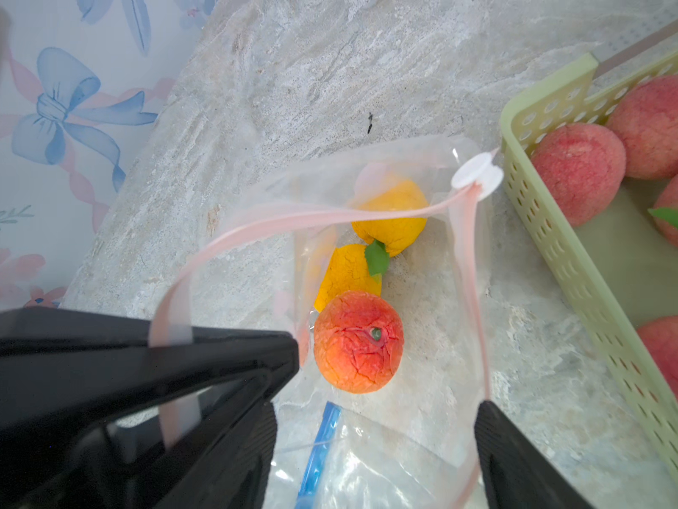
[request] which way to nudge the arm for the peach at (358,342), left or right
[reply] left
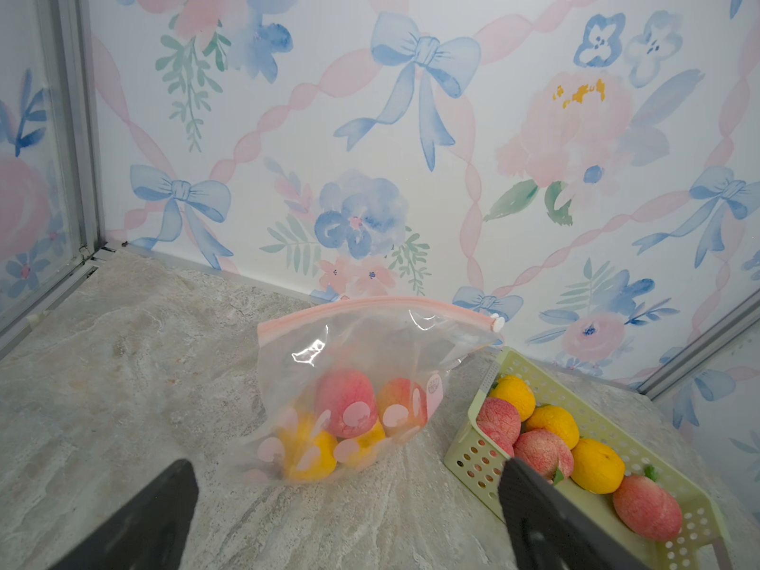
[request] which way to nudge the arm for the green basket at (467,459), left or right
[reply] right
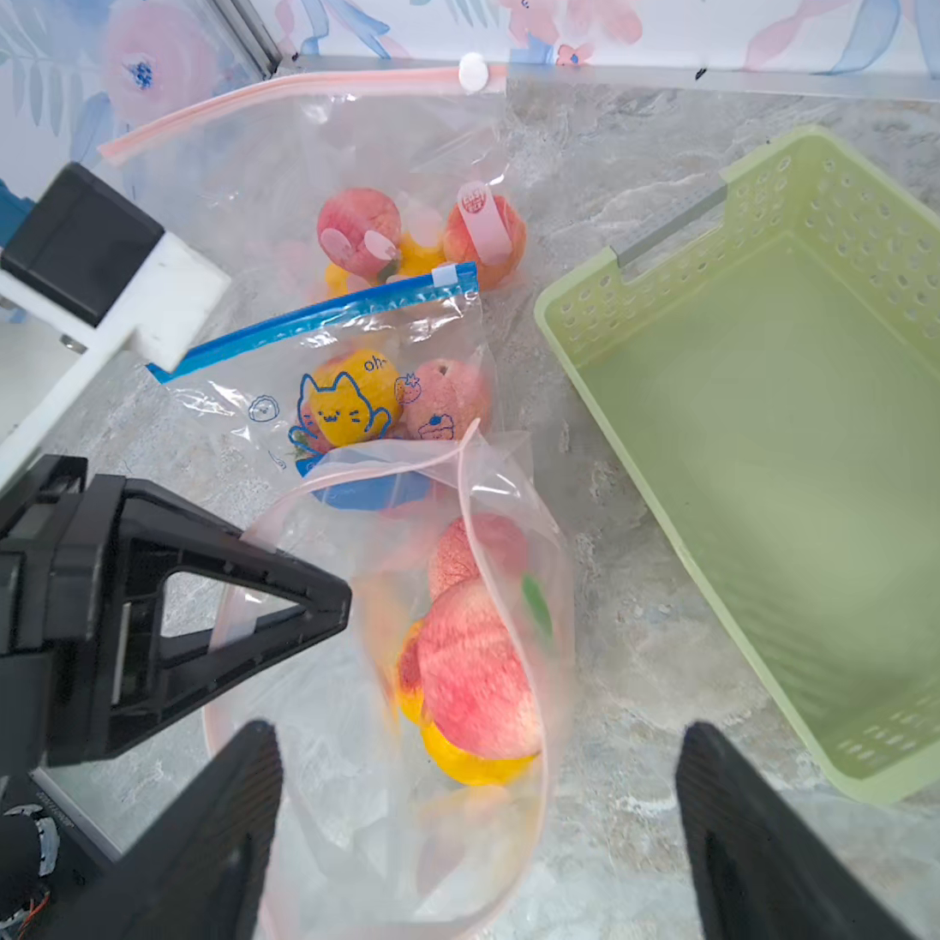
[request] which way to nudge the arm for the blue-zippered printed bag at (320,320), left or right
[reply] left
